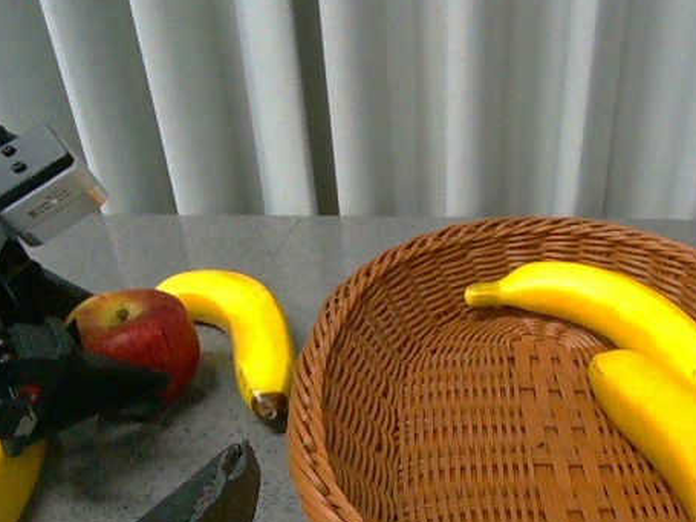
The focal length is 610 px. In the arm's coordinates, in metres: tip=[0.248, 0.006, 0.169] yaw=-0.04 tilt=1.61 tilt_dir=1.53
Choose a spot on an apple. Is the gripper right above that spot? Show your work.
Apple: at (141, 326)
Where the gripper would land: below the picture
Error right in the picture ≈ -0.175 m
Error up in the picture ≈ 0.213 m
Picture right, in the arm's axes = (cos(yaw), sin(yaw)) = (cos(-0.04), sin(-0.04)) = (0.999, -0.040)
Picture up, in the arm's axes = (-sin(yaw), cos(yaw)) = (0.040, 0.999)
Move = error right × picture right + error up × picture up = -0.175 × (0.999, -0.040) + 0.213 × (0.040, 0.999) = (-0.166, 0.220) m
New position = tip + move = (0.248, 0.006) + (-0.166, 0.220) = (0.082, 0.226) m
Length of the move = √((-0.166)² + 0.220²) = 0.276 m
Lined up (within 0.02 m)? 0.276 ≥ 0.02, so no
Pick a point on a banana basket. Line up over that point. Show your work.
Banana basket: at (468, 482)
Where the gripper would land: below the picture
Error right in the picture ≈ 0.002 m
Error up in the picture ≈ 0.143 m
Picture right, in the arm's axes = (cos(yaw), sin(yaw)) = (cos(-0.04), sin(-0.04)) = (0.999, -0.040)
Picture up, in the arm's axes = (-sin(yaw), cos(yaw)) = (0.040, 0.999)
Move = error right × picture right + error up × picture up = 0.002 × (0.999, -0.040) + 0.143 × (0.040, 0.999) = (0.008, 0.143) m
New position = tip + move = (0.248, 0.006) + (0.008, 0.143) = (0.256, 0.149) m
Length of the move = √(0.008² + 0.143²) = 0.143 m
Already lined up (within 0.02 m)? 0.143 ≥ 0.02, so no
